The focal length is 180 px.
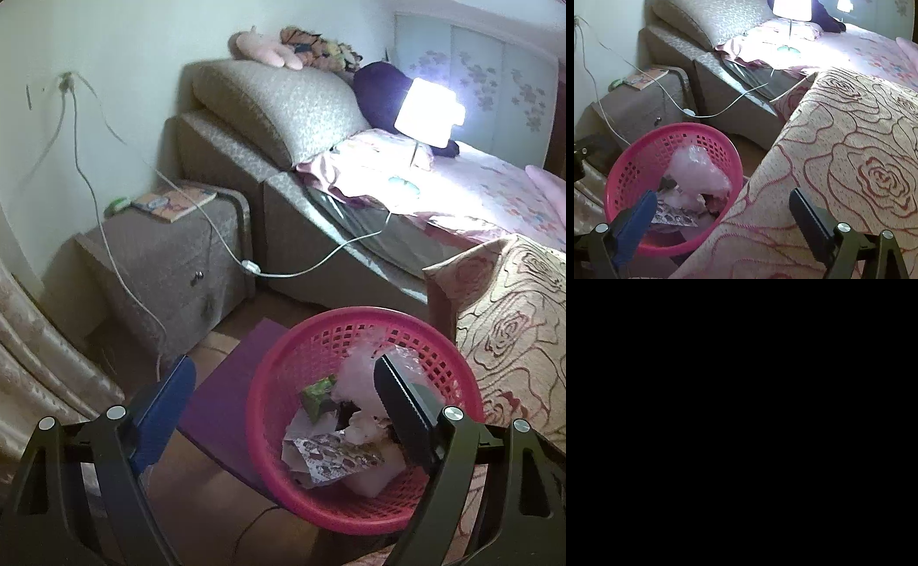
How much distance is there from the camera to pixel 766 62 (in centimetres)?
69.4

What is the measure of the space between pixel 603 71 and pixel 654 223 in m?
0.933

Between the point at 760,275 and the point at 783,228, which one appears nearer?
the point at 760,275

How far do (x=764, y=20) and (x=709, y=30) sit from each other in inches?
19.35

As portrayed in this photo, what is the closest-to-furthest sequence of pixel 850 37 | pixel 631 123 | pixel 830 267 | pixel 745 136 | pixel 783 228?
pixel 830 267, pixel 783 228, pixel 631 123, pixel 745 136, pixel 850 37

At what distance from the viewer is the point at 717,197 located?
0.861 ft

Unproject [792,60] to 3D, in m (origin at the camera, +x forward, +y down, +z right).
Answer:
(0.685, -0.330, 0.203)

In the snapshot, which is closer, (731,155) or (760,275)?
(760,275)

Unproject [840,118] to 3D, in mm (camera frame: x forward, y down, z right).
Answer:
(179, -23, 107)

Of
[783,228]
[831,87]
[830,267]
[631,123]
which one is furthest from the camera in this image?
[631,123]

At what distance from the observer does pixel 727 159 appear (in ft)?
0.837

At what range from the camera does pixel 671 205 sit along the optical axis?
253 millimetres

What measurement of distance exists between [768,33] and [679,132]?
0.891 metres

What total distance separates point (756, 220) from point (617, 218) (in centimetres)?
8.8

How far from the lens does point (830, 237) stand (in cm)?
6.7

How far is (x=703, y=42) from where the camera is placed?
0.777 m

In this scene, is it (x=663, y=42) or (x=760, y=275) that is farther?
(x=663, y=42)

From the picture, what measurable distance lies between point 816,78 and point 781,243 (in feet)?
0.787

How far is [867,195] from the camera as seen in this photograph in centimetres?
11.8

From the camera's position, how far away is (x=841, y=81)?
23.4cm

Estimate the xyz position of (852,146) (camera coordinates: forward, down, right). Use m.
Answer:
(0.153, 0.006, 0.105)

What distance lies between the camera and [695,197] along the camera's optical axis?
10.52 inches

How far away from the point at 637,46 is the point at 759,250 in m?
1.137
